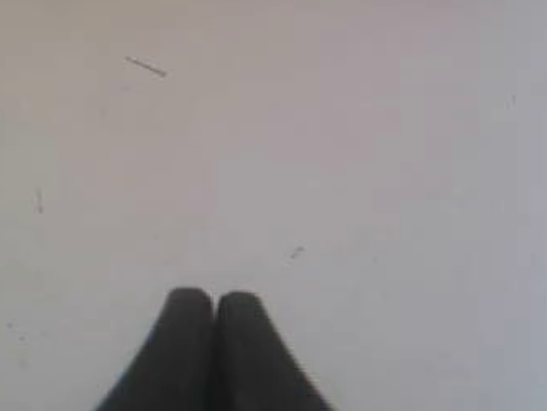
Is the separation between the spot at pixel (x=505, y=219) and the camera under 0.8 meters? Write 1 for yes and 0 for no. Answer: 1
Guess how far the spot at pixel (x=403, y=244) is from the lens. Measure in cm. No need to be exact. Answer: About 35 centimeters.
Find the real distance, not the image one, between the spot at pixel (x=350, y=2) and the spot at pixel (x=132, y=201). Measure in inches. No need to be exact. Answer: They're about 9 inches apart.
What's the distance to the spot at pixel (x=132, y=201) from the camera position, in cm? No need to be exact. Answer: Estimated at 38 centimeters.
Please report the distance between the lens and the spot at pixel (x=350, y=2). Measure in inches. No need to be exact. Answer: Depth: 20 inches.
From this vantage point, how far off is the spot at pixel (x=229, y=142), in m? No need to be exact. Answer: Roughly 0.41 meters.
